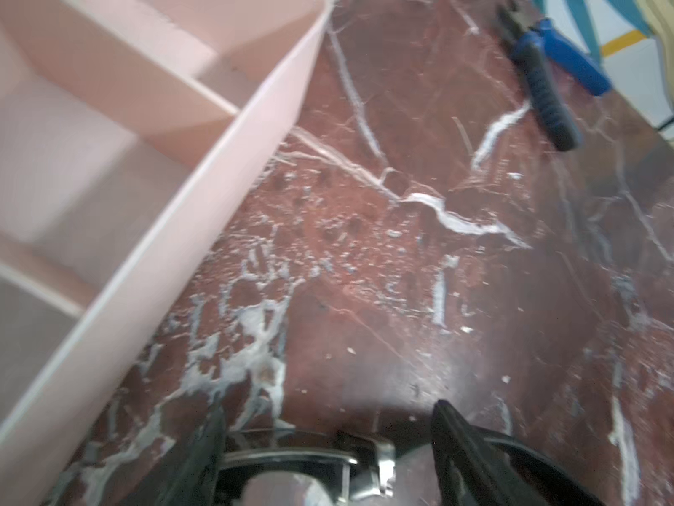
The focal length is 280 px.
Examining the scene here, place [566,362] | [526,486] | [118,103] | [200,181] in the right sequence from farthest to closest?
[566,362] > [118,103] > [200,181] > [526,486]

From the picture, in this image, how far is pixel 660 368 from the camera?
24.8cm

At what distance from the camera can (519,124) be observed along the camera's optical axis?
0.265m

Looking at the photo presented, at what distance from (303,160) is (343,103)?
0.183 ft

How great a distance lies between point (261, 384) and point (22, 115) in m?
0.165

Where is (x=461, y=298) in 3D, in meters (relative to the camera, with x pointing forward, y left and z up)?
(0.195, -0.084, -0.029)

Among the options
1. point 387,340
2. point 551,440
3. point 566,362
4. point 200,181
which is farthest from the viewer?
point 566,362

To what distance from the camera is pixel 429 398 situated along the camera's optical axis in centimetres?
17.0

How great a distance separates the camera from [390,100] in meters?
0.218

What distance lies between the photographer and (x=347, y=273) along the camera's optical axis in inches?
6.74

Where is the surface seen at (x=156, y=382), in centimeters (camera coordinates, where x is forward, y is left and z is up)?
(12.6, 8.2, -5.5)

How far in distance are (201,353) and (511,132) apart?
293 mm

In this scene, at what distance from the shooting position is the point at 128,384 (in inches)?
4.83

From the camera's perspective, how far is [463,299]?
196mm

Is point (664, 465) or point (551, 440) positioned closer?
point (551, 440)

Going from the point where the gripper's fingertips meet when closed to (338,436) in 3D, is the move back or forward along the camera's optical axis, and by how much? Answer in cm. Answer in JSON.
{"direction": "forward", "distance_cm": 5.0}

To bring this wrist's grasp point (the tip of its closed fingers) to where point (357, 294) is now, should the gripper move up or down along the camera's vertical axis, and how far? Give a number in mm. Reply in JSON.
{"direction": "up", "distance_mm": 27}

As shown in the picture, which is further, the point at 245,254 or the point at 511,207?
the point at 511,207

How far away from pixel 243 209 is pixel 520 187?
0.226 meters

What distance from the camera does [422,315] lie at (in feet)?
0.597

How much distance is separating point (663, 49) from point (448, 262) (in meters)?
0.407

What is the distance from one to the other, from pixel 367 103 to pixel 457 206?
0.321 ft

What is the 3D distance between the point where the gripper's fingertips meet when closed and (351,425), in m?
0.067

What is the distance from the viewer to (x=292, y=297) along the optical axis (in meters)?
0.156

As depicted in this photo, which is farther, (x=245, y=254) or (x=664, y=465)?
(x=664, y=465)

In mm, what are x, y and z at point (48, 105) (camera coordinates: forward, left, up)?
(133, 140, 67)

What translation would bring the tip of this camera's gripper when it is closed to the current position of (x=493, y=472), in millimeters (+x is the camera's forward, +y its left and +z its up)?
(-29, -39, 3)
